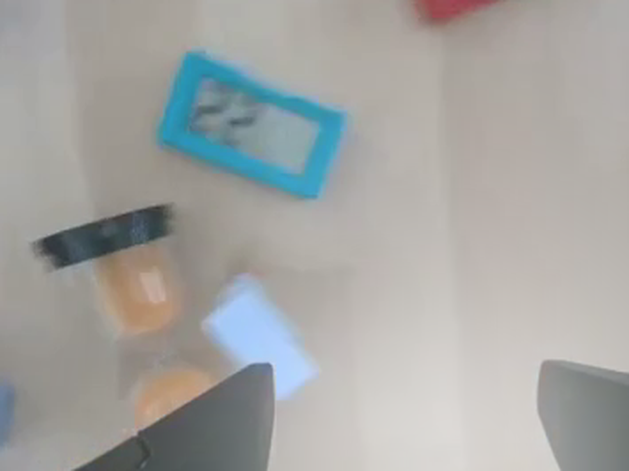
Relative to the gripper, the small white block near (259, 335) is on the left.
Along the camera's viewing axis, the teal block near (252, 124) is 21.4 cm out.
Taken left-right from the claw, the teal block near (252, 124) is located 5.1 cm to the left.
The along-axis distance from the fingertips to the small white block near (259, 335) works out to 6.4 cm.
